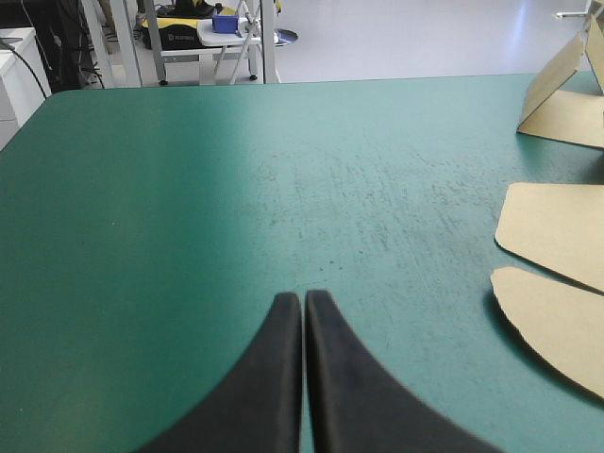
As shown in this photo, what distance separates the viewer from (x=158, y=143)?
1.951ft

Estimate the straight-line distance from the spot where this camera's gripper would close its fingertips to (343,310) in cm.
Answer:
25.4

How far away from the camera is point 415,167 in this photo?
1.786 ft

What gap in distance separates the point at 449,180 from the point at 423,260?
0.142 meters

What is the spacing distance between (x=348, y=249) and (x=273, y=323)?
33.2cm

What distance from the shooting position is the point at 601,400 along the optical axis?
0.304 metres

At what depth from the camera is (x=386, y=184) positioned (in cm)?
51.5

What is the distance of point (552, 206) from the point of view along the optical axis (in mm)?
480

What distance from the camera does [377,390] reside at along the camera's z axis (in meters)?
0.074

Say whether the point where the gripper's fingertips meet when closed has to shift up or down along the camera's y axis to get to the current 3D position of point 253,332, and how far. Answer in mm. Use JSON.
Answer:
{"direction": "down", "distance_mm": 66}

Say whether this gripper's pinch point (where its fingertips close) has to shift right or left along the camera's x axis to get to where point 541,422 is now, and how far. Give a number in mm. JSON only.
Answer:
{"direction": "right", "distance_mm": 149}

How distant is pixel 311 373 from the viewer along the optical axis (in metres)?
0.097

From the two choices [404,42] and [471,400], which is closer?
[471,400]

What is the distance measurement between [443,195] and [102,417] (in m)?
0.369

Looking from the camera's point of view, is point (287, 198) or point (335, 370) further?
point (287, 198)

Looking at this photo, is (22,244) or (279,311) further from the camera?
(22,244)

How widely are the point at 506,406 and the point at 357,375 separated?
274 mm

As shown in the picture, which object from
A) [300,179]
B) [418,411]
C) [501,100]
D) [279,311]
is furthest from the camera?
[501,100]

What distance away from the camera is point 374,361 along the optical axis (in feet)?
0.275

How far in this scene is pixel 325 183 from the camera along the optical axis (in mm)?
517

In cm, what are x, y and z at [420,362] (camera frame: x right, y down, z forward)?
(8.5, 11.2, 32.8)

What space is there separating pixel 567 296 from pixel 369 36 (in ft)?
10.096

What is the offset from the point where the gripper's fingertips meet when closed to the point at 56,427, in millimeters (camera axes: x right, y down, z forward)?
(-152, 107, 172)

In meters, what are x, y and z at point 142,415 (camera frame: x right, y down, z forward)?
(-0.099, 0.134, 0.298)

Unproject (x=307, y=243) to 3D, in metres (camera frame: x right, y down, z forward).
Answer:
(0.008, 0.038, 0.433)

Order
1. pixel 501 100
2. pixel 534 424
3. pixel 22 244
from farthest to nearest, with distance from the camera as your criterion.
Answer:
pixel 501 100
pixel 22 244
pixel 534 424

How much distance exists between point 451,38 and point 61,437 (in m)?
3.328
